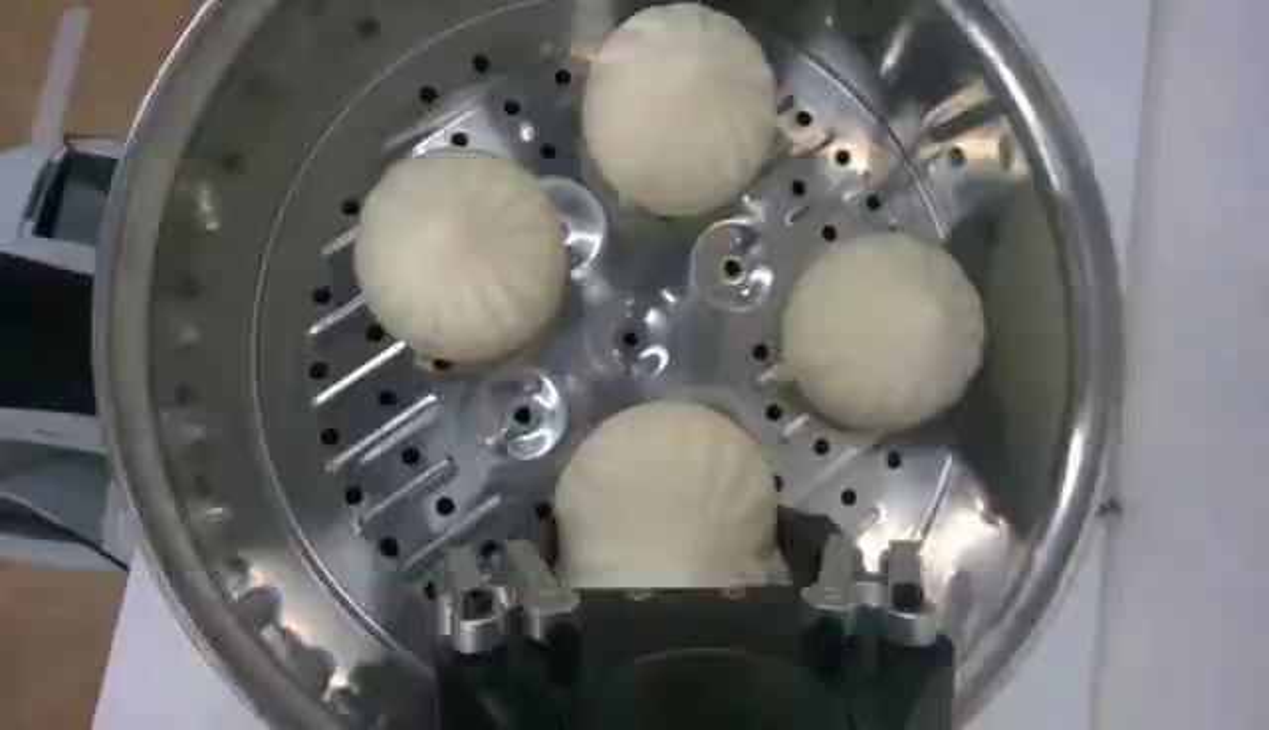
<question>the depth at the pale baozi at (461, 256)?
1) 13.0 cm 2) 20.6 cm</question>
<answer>2</answer>
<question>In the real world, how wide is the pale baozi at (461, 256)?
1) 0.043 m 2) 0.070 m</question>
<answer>2</answer>
